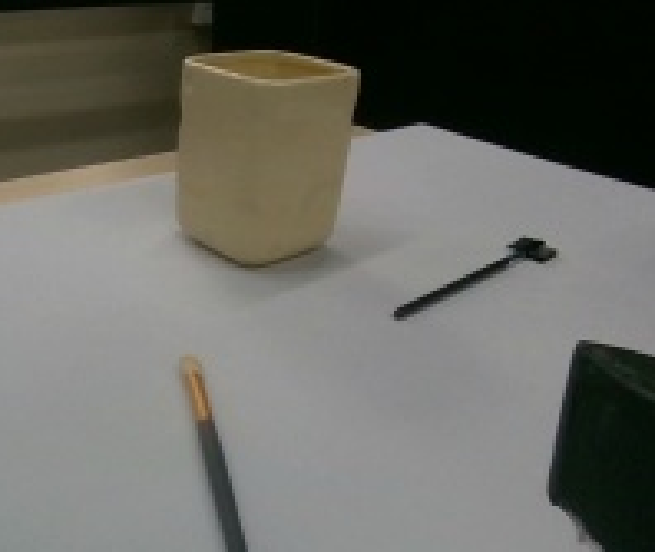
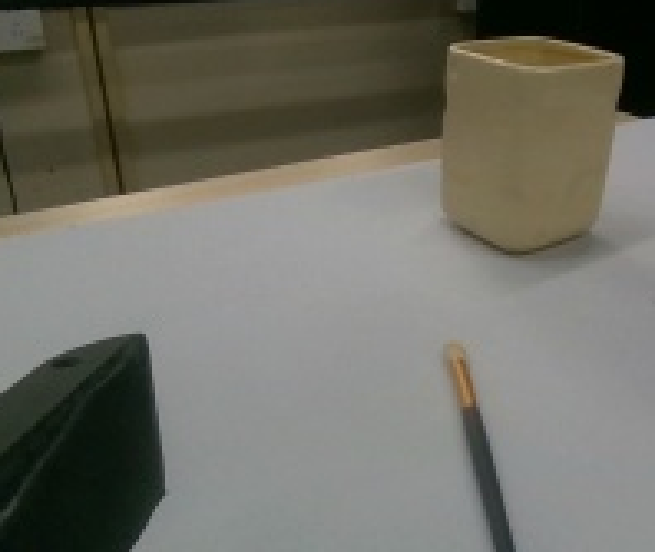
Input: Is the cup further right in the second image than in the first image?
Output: yes
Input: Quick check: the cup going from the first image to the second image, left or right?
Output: right
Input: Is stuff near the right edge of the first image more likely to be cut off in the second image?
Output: yes
